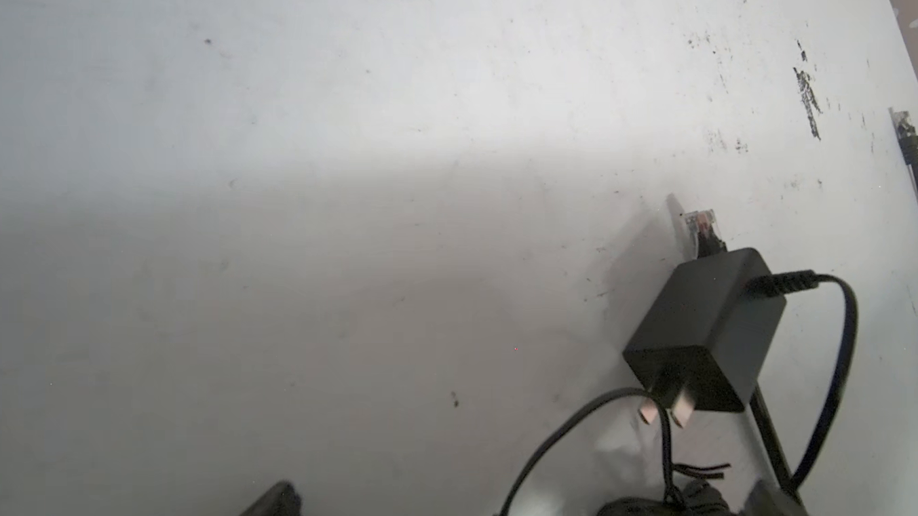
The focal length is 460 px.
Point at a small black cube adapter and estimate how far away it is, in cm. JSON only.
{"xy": [701, 340], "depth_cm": 13.5}
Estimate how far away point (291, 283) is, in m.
0.107
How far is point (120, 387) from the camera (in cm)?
8.7
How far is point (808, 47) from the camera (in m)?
0.324
